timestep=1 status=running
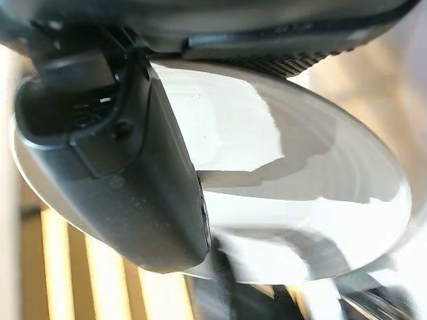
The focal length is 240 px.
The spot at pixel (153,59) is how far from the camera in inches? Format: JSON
{"estimate_in": 2.4}

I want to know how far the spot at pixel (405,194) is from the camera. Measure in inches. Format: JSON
{"estimate_in": 4.6}

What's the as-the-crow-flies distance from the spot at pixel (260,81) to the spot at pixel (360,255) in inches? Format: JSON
{"estimate_in": 5.9}

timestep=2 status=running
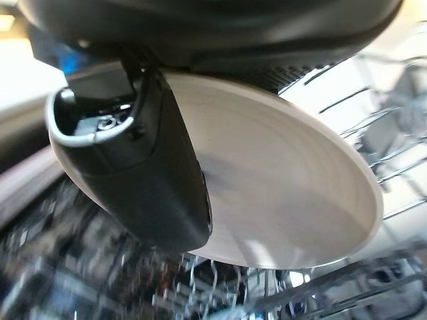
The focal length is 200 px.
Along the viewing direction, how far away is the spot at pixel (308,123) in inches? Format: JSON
{"estimate_in": 3.3}

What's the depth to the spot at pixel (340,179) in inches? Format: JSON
{"estimate_in": 4.6}

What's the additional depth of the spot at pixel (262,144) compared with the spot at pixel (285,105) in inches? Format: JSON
{"estimate_in": 1.8}

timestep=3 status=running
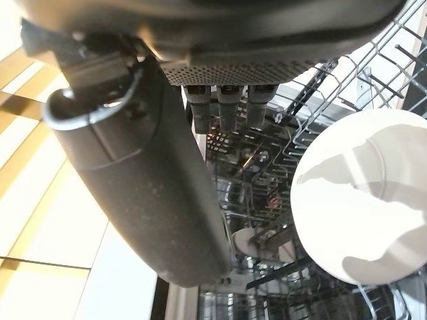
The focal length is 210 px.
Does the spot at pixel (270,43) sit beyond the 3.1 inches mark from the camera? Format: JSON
{"estimate": false}

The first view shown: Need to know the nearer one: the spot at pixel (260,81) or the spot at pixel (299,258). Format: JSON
{"estimate": "spot at pixel (260,81)"}

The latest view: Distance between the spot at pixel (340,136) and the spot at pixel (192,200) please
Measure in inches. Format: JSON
{"estimate_in": 10.5}

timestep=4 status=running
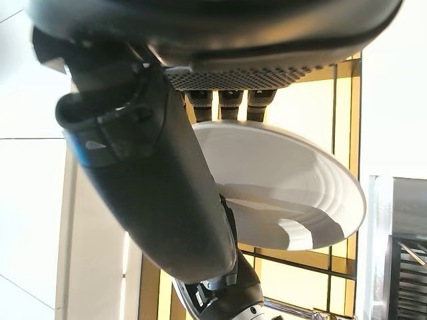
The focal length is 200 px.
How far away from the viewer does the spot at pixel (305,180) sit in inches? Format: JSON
{"estimate_in": 6.1}

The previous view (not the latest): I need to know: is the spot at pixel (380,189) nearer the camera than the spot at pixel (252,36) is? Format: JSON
{"estimate": false}

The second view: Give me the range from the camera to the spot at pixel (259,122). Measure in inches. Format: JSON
{"estimate_in": 4.0}

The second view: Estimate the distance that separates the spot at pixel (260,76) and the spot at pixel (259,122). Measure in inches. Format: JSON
{"estimate_in": 1.7}

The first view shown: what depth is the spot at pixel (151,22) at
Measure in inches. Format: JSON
{"estimate_in": 1.9}

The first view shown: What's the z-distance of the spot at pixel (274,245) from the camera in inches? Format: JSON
{"estimate_in": 7.6}

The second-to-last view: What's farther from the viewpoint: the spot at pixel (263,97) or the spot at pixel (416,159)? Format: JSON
{"estimate": "spot at pixel (416,159)"}

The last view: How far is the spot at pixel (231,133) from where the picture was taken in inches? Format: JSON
{"estimate_in": 5.1}

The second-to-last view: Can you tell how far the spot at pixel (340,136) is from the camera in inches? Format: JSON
{"estimate_in": 10.6}

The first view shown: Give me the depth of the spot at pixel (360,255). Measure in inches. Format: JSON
{"estimate_in": 6.2}

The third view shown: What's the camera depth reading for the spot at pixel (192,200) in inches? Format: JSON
{"estimate_in": 2.6}

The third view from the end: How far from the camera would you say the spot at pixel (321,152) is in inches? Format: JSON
{"estimate_in": 4.1}

